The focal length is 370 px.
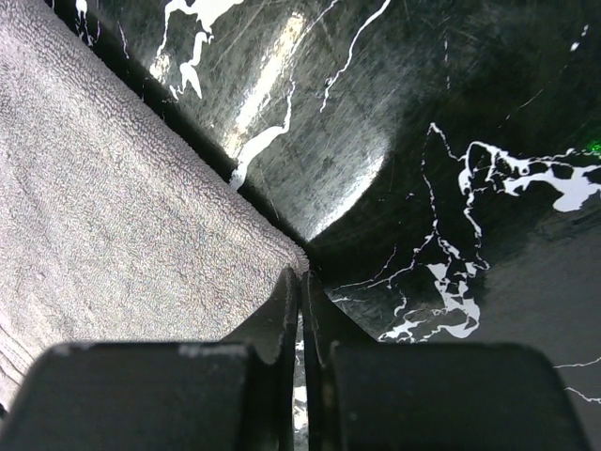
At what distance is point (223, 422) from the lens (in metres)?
0.031

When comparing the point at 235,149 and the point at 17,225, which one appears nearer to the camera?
the point at 235,149

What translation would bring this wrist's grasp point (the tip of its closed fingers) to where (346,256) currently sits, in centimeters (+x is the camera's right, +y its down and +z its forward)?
(1.8, -0.9, -0.8)

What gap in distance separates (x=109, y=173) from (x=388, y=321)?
0.138 meters

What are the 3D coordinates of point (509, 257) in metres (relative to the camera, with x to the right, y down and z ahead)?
(0.066, 0.009, 0.117)

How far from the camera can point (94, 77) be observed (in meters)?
0.147

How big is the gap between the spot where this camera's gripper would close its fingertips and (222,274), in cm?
3.8

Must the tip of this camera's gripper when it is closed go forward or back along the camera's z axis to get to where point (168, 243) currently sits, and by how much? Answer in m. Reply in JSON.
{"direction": "forward", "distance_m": 0.020}

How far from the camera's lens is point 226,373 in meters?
0.033

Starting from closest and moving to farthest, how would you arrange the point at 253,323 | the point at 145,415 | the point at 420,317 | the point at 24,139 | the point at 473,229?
the point at 145,415
the point at 253,323
the point at 473,229
the point at 420,317
the point at 24,139

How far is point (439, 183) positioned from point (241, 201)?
7.5cm

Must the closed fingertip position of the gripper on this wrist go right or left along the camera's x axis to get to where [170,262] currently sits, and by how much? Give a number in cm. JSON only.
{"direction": "left", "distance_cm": 6.2}

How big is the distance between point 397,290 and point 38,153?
0.183 meters

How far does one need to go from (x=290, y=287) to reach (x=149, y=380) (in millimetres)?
89

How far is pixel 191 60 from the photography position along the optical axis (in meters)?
0.136

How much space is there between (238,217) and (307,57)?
6.4 cm

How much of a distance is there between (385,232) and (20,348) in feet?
1.041

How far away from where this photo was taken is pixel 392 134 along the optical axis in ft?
0.384

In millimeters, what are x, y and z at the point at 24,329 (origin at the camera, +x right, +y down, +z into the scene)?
(-212, 76, 276)

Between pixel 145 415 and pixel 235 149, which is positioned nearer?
pixel 145 415

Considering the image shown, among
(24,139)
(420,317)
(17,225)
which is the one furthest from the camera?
(17,225)

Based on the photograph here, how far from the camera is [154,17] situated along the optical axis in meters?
0.135

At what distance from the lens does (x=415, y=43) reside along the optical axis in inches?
4.12

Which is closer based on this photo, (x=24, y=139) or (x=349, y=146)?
(x=349, y=146)

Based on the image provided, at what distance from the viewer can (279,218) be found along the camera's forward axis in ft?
0.482

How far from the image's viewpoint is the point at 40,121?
0.169 meters

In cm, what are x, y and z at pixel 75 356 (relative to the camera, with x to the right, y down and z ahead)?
(-2.1, 1.2, 3.3)
